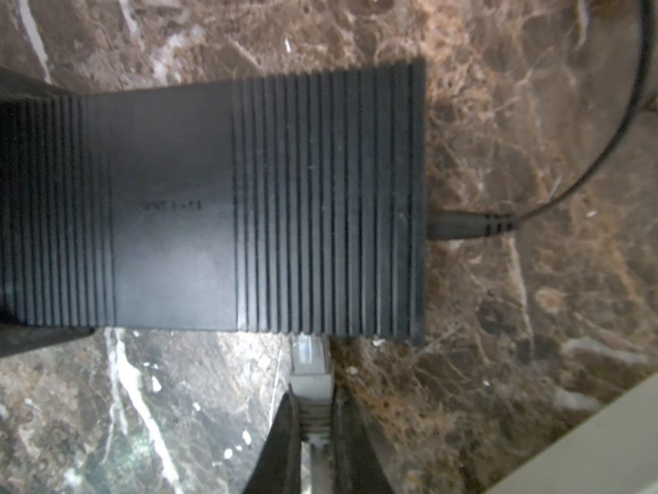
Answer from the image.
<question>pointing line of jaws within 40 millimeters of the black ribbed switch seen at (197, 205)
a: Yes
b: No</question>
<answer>b</answer>
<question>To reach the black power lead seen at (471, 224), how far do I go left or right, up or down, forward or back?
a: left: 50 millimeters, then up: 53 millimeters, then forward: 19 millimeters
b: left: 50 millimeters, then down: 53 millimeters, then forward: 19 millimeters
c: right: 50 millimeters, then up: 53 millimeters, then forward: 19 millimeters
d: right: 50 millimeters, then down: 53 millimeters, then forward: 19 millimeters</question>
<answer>c</answer>
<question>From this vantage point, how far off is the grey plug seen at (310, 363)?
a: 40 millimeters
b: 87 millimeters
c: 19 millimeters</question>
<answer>b</answer>
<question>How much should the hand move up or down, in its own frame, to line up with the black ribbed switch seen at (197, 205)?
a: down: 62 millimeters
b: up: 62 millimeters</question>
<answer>b</answer>
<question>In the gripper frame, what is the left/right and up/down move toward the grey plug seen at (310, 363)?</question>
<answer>left: 1 millimeter, then up: 17 millimeters</answer>
